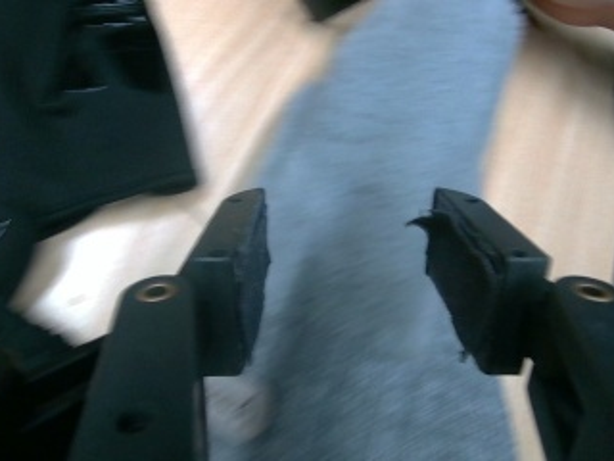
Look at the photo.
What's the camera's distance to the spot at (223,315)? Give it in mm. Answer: 81 mm
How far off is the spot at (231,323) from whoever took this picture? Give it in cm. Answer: 8.1 cm
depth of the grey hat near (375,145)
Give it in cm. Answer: 22.0 cm
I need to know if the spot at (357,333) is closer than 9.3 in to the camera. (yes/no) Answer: yes
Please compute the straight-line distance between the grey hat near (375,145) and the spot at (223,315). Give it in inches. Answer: 6.3 in
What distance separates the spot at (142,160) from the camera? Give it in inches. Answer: 7.3 in
